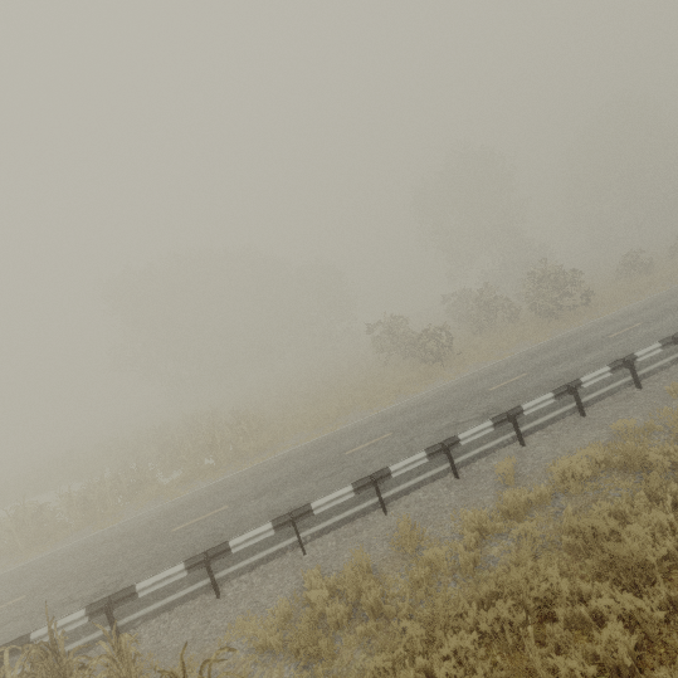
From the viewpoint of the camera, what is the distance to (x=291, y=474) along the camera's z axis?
45.0ft

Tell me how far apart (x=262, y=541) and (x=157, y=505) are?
28.0 ft

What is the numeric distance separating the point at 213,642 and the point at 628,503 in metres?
7.70

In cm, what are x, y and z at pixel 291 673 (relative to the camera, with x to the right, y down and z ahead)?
(-74, 508, 637)

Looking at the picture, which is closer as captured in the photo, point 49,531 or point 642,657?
point 642,657

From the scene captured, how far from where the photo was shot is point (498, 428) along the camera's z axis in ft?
38.7

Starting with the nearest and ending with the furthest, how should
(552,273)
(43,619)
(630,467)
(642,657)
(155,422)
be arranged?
(642,657) → (630,467) → (43,619) → (552,273) → (155,422)

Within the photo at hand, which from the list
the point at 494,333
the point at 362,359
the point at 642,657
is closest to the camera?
the point at 642,657

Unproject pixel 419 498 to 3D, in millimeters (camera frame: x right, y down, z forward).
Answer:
(1924, 3831, 9906)

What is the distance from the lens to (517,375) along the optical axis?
1571cm

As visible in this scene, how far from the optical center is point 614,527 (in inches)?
255

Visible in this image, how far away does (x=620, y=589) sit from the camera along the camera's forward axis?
18.8ft

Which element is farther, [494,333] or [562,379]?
[494,333]

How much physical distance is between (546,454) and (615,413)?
2520mm

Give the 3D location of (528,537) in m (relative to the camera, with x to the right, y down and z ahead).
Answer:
(3.28, 3.43, 7.18)

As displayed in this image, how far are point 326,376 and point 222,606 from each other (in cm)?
2464

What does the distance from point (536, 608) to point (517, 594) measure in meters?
0.60

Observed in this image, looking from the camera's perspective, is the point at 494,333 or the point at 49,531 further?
the point at 494,333

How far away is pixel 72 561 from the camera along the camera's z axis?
13012mm
